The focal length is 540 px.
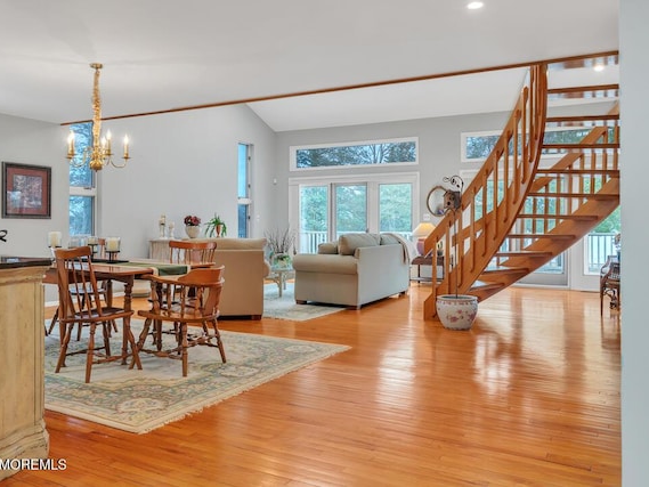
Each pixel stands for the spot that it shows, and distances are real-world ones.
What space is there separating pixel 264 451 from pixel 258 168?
360 inches

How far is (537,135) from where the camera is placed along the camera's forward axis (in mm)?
4545

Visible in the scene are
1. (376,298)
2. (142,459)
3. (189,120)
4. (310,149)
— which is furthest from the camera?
(310,149)

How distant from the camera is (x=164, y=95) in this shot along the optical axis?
18.2ft

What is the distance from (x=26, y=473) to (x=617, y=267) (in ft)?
19.0

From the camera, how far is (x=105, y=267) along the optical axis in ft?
12.8

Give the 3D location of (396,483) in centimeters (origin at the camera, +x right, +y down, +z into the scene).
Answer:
(28, 93, 210)

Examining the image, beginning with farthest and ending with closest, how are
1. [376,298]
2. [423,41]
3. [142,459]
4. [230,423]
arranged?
[376,298] → [423,41] → [230,423] → [142,459]

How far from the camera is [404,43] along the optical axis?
4.02m

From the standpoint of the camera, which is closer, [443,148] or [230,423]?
[230,423]

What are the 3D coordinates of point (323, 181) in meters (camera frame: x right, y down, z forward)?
(-0.02, -1.27, 11.09)

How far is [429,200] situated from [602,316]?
4.25 m

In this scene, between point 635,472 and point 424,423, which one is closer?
point 635,472

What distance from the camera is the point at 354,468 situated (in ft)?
7.32

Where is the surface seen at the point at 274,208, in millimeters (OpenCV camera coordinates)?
(-1084, -763, 11633)

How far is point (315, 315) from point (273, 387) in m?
2.76

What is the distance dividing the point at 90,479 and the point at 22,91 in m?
4.61

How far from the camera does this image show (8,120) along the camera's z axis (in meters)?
6.42

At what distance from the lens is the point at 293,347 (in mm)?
4504

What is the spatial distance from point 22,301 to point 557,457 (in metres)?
2.39

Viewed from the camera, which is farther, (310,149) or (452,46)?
(310,149)

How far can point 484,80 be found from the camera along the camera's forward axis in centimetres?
868

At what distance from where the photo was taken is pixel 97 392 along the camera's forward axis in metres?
3.21
